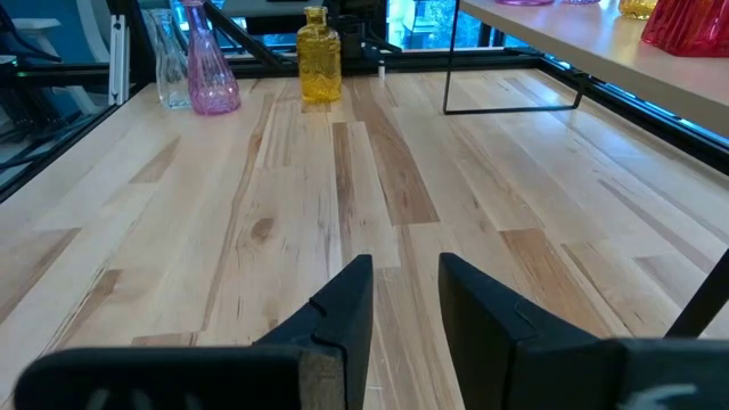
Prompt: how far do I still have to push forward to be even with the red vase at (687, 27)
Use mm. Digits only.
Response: 140

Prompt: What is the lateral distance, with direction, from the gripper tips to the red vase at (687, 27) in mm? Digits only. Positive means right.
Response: 172

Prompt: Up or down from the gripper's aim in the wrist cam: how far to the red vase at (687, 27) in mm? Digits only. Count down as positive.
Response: -78

